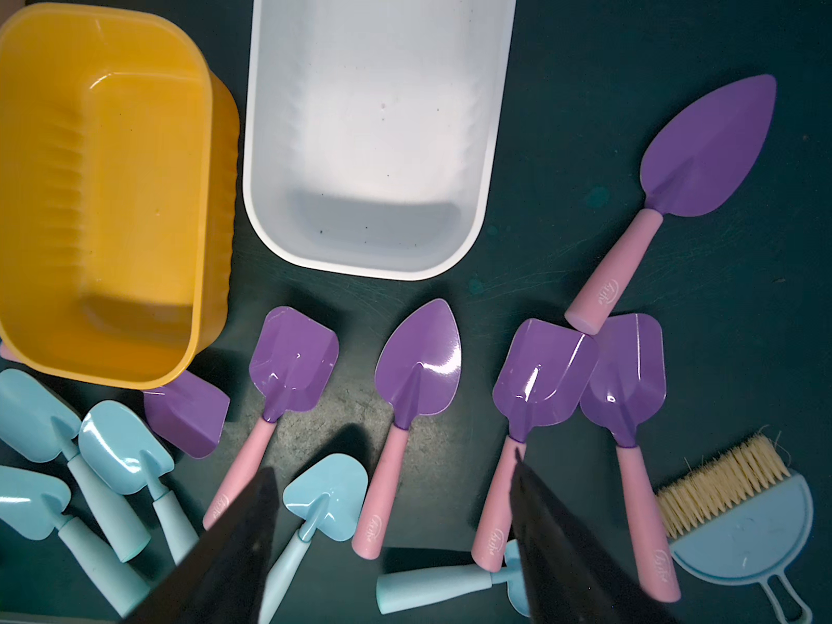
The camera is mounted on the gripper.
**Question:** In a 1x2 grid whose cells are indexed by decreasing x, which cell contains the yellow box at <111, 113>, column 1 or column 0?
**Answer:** column 1

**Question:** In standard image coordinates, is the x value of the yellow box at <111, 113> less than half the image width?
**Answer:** yes

